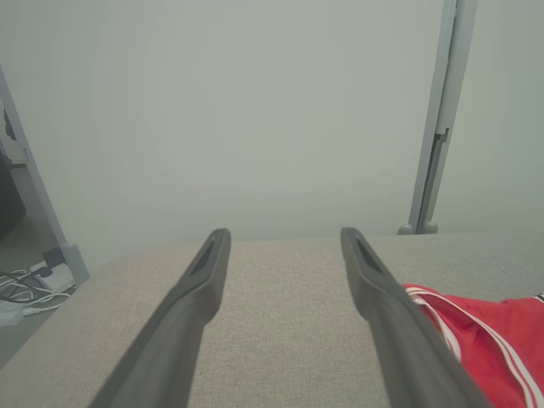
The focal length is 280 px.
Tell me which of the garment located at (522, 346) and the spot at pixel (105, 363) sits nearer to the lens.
The garment located at (522, 346) is in front.
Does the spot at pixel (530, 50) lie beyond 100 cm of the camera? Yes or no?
no
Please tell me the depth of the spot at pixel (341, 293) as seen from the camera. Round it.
34 cm.
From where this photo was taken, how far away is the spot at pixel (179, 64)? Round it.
I'd say 62 cm.
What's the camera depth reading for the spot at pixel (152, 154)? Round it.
Its depth is about 69 cm.
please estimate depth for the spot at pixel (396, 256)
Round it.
Maybe 41 cm.
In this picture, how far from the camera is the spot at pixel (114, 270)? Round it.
It's roughly 45 cm from the lens.
